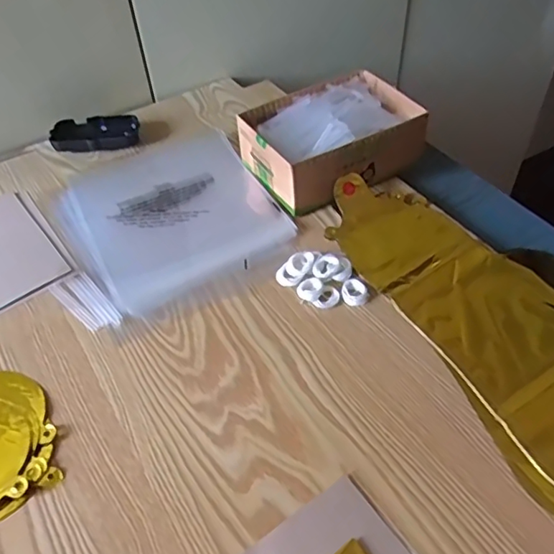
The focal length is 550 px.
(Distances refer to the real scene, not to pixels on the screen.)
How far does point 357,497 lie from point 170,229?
35.2 cm

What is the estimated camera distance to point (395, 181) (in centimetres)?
65.9

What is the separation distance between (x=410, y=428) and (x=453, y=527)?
78 millimetres

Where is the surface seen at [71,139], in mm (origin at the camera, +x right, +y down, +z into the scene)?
(-266, -178, 710)

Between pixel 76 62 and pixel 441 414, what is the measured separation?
678mm

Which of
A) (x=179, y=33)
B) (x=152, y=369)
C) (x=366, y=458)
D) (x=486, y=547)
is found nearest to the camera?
(x=486, y=547)

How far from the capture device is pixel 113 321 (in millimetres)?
531

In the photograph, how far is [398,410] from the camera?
456mm

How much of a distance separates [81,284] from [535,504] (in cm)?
45.1

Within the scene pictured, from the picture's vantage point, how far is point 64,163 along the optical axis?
2.312 feet

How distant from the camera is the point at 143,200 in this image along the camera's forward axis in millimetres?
640

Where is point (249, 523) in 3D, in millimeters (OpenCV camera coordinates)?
(-20, 179, 400)

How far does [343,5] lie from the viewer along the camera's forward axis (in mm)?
1018

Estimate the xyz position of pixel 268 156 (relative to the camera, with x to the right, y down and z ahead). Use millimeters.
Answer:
(-9, -131, 596)

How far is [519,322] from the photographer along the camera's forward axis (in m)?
0.508

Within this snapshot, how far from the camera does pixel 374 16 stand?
1.015m

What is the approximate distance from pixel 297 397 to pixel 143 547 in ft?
0.533

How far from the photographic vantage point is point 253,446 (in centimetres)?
44.0

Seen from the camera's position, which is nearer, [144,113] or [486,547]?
[486,547]

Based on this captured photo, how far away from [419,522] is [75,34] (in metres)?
0.744

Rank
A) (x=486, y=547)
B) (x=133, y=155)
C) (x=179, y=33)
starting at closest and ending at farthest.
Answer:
1. (x=486, y=547)
2. (x=133, y=155)
3. (x=179, y=33)

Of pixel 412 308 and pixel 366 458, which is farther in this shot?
pixel 412 308

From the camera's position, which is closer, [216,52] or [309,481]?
[309,481]
